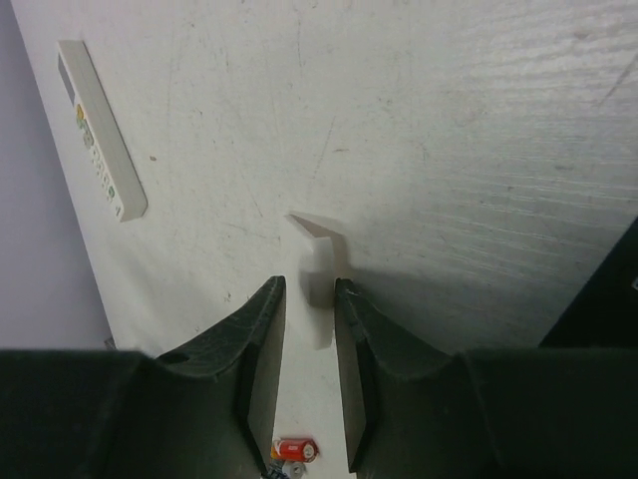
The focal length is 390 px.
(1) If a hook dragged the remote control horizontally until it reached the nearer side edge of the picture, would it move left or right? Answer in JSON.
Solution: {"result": "left"}
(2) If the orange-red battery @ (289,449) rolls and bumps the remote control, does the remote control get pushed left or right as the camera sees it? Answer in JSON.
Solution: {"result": "left"}
